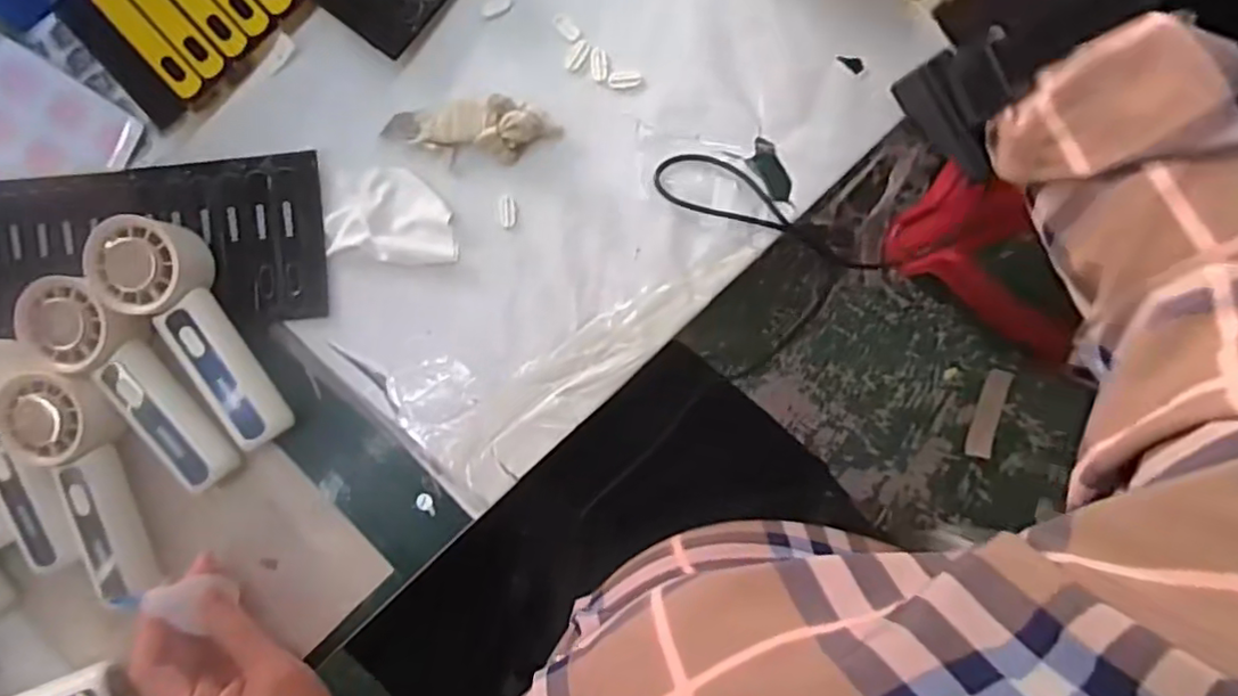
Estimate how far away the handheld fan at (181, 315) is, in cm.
43.7
